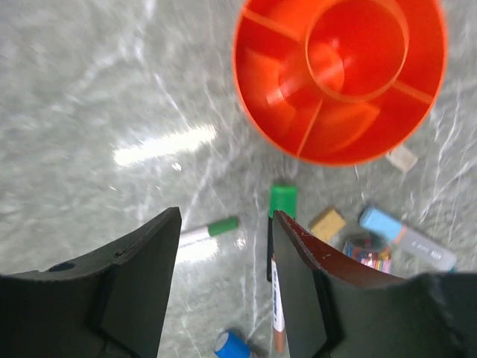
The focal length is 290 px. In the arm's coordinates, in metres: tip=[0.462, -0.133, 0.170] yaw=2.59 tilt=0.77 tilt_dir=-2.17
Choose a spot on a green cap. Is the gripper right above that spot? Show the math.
Green cap: at (284, 195)
Going straight down, the gripper lands at: (225, 181)
Gap right in the image ≈ 0.058 m
Gap up in the image ≈ -0.012 m
Image right, in the arm's axes = (cos(yaw), sin(yaw)) = (cos(2.59), sin(2.59)) = (-0.852, 0.524)
Image up, in the arm's axes = (-sin(yaw), cos(yaw)) = (-0.524, -0.852)
Move = gap right · image right + gap up · image up = 0.058 · (-0.852, 0.524) + (-0.012) · (-0.524, -0.852) = (-0.043, 0.041) m
Goal = tip + move = (0.462, -0.133) + (-0.043, 0.041) = (0.419, -0.092) m
Length of the move = √((-0.043)² + 0.041²) = 0.059 m
Lined up (within 0.02 m)? 0.059 ≥ 0.02, so no
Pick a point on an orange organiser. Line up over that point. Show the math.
Orange organiser: at (338, 77)
Going straight down, the gripper lands at: (225, 181)
Gap right in the image ≈ 0.099 m
Gap up in the image ≈ 0.097 m
Image right, in the arm's axes = (cos(yaw), sin(yaw)) = (cos(2.59), sin(2.59)) = (-0.852, 0.524)
Image up, in the arm's axes = (-sin(yaw), cos(yaw)) = (-0.524, -0.852)
Move = gap right · image right + gap up · image up = 0.099 · (-0.852, 0.524) + 0.097 · (-0.524, -0.852) = (-0.135, -0.031) m
Goal = tip + move = (0.462, -0.133) + (-0.135, -0.031) = (0.327, -0.164) m
Length of the move = √((-0.135)² + (-0.031)²) = 0.139 m
Lined up to begin with (within 0.02 m)? 0.139 ≥ 0.02, so no
